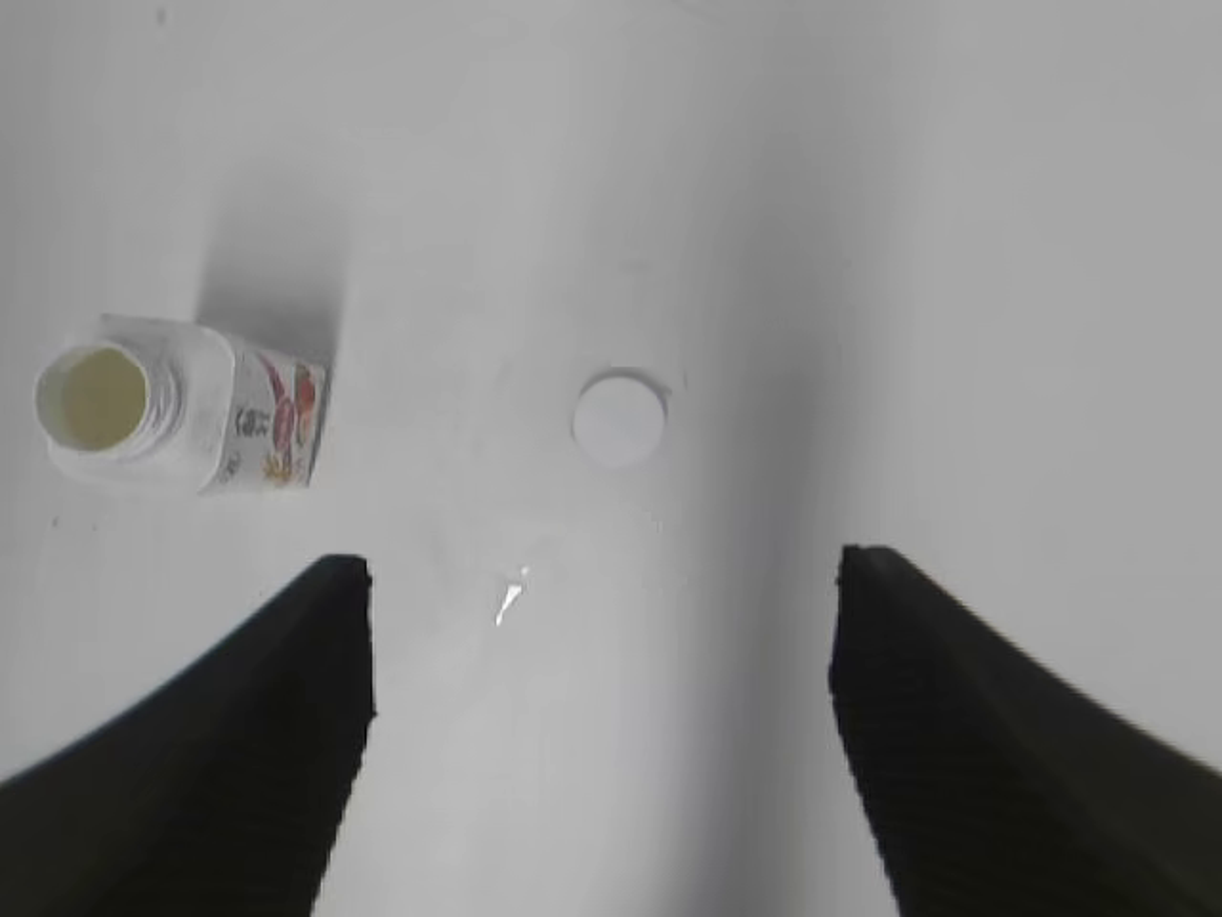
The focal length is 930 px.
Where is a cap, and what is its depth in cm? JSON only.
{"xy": [625, 419], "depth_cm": 39.9}
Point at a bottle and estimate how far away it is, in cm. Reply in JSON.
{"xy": [182, 405], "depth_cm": 29.7}
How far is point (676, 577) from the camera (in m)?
0.40
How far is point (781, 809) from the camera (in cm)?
39.2
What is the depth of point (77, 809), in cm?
6.8
